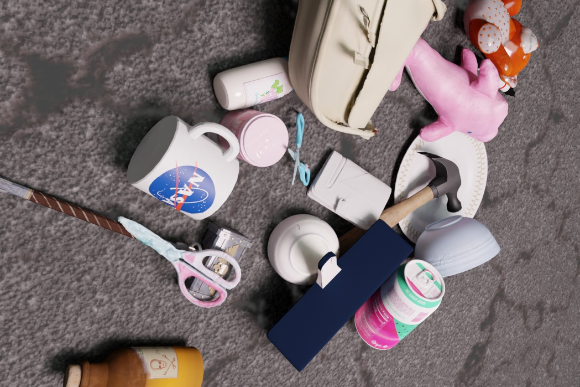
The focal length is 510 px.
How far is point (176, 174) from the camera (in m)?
0.55
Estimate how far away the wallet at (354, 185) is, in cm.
77.1
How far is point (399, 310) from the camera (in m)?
0.79
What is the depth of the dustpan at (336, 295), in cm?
74.7
